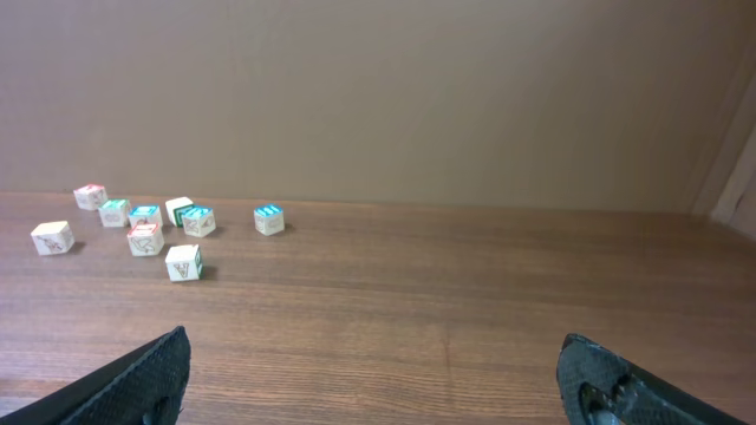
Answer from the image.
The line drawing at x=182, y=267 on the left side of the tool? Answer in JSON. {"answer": true}
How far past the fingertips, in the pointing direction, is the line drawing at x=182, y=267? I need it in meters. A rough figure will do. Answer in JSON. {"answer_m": 0.28}
